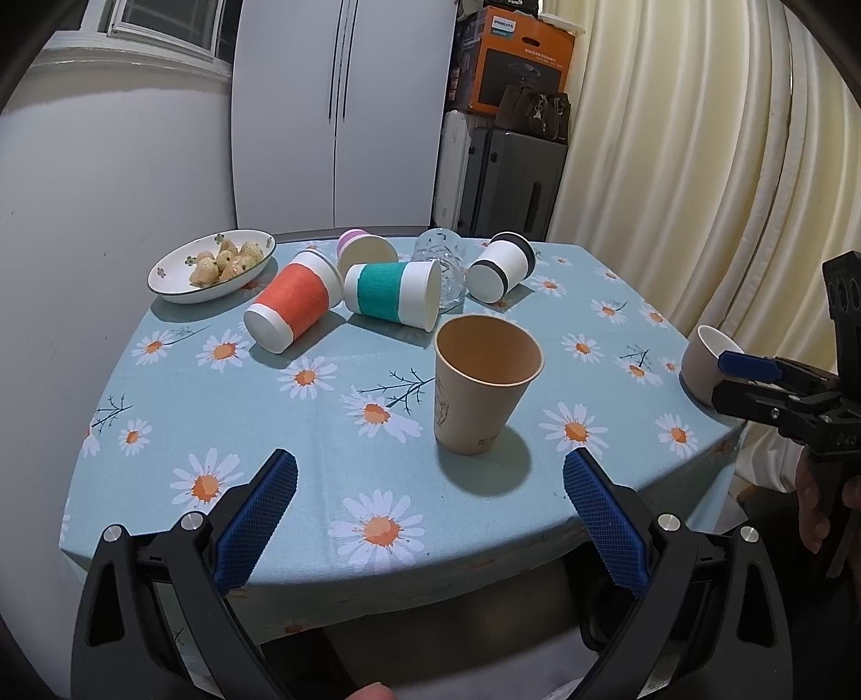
1. If I tell someone to run a cable straight from the camera to one object, which needs less cable, the tan paper cup at (488,361) or the black-banded white cup at (506,261)?
the tan paper cup
2. With two side-by-side cameras at this spot, which would have the bigger pixel offset between views: the black-banded white cup at (506,261) or the tan paper cup at (488,361)?
the tan paper cup
